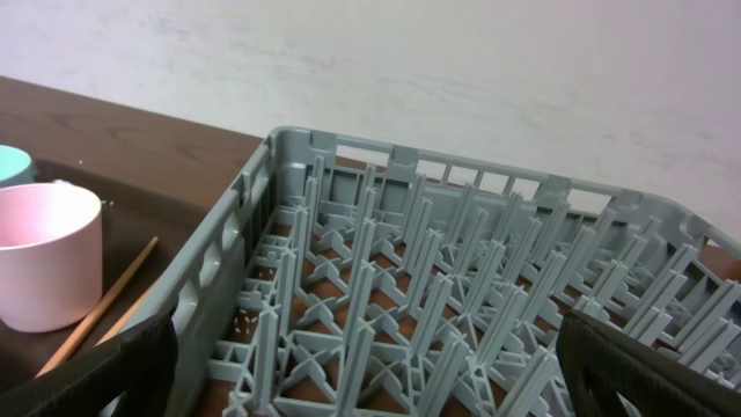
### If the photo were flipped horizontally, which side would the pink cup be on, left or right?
Right

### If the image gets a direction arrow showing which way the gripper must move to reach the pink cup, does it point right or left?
Left

